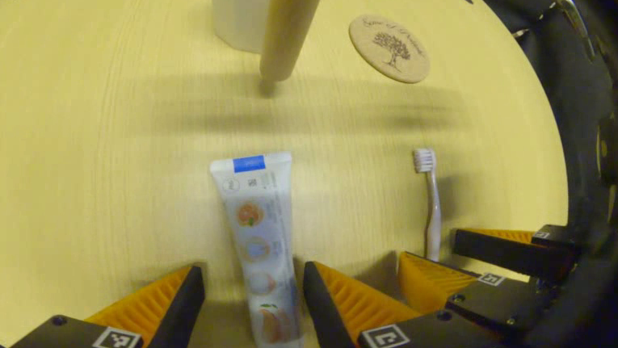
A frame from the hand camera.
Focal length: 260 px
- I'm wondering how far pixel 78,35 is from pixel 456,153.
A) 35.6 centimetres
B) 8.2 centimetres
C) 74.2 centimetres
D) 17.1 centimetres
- A
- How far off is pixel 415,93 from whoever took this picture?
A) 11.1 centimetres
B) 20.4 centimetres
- B
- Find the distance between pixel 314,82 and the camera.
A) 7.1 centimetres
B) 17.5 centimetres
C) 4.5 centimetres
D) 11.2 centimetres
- B
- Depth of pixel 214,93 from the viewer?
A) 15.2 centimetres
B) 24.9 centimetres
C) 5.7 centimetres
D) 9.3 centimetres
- A
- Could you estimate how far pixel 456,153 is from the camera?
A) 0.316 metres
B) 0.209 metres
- B
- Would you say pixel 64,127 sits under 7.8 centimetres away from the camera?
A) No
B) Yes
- A
